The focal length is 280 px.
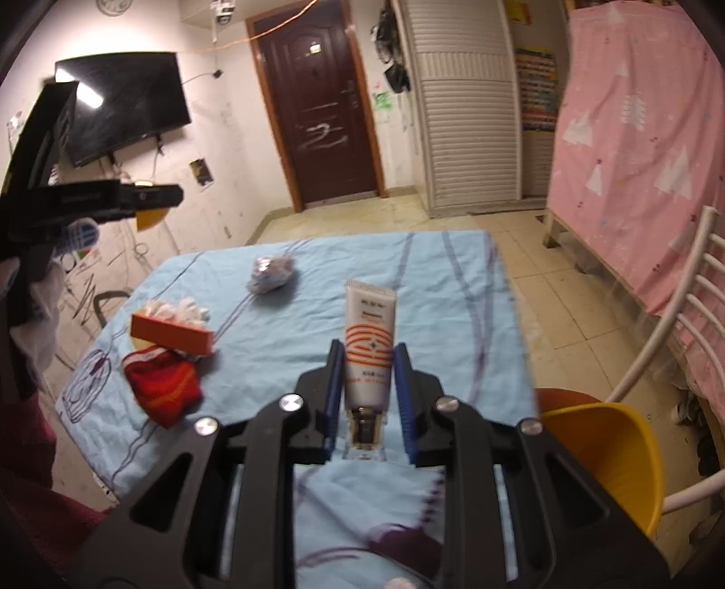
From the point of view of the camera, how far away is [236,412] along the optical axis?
184mm

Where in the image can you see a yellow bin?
(607, 453)

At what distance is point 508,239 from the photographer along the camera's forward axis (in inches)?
64.67

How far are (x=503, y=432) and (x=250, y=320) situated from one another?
0.265 metres

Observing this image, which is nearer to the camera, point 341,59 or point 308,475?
point 308,475

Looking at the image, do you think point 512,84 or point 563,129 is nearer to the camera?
point 563,129

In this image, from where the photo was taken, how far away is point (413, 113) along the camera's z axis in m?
1.647

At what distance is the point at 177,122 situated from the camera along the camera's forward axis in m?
1.155

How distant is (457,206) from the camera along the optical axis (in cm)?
196.0

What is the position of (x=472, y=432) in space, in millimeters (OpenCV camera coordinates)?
(29, 40, 64)

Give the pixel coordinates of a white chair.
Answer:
(668, 320)

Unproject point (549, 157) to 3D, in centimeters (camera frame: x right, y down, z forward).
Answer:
(144.8, -101.3, 169.3)

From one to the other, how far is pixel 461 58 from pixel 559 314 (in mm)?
1654

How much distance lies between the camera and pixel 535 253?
147.7 centimetres

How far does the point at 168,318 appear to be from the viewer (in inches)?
9.42

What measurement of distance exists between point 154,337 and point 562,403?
66.9cm

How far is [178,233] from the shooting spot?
131.1 centimetres

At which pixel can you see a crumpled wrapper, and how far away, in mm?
[271,274], 287 mm

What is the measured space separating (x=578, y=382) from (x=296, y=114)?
2717mm

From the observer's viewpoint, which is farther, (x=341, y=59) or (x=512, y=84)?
(x=341, y=59)

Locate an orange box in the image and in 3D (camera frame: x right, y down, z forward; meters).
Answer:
[172, 335], at (-0.184, 0.047, 0.214)
